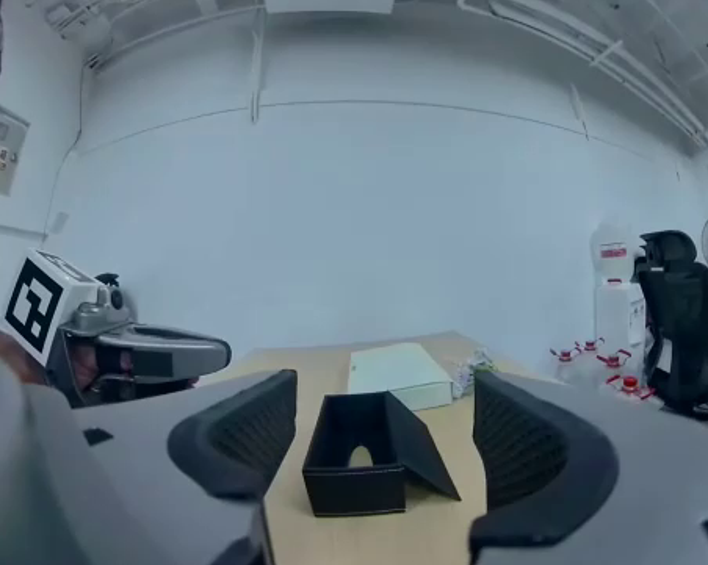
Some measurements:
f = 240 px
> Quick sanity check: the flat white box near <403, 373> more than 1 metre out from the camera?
No.
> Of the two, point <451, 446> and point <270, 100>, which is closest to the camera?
Point <451, 446>.
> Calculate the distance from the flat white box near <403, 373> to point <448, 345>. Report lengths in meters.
0.451 metres.
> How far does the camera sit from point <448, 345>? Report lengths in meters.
0.943 metres.
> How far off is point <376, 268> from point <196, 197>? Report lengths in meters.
1.077 metres.
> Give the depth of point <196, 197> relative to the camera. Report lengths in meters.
1.175 metres.
